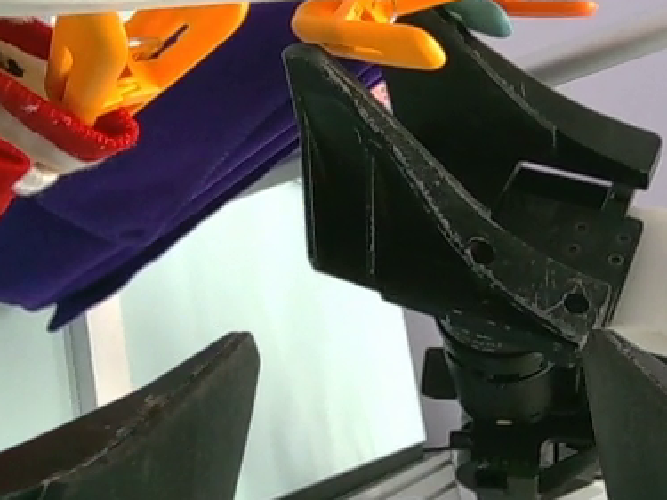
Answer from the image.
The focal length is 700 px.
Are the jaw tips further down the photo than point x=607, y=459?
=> no
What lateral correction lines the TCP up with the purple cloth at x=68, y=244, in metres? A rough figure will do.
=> left 0.16
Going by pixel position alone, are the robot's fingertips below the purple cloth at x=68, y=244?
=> yes
